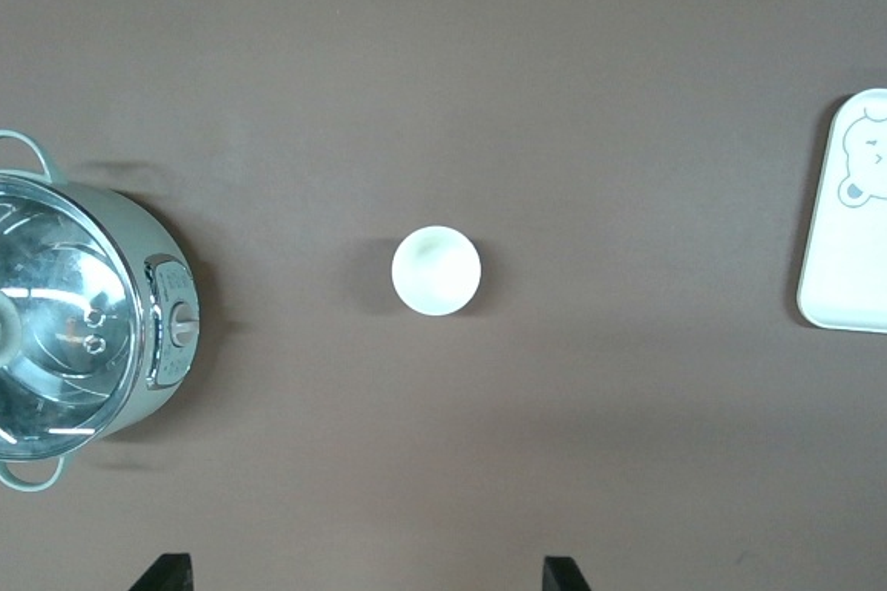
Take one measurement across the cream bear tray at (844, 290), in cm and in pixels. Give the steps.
Physical size ≈ 21.0 cm
Opposite edges: (844, 104), (844, 328)
Apparent size = 328 - 104 = 224 px
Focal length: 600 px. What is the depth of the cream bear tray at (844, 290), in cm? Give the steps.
Distance from the camera = focal length * physical size / apparent size = 600 * 21.0 / 224 = 56.2 cm
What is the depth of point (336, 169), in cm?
58.8
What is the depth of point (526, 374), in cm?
61.3
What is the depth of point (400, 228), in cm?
59.5
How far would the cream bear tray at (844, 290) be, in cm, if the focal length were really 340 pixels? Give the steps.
Distance from the camera = focal length * physical size / apparent size = 340 * 21.0 / 224 = 31.9 cm
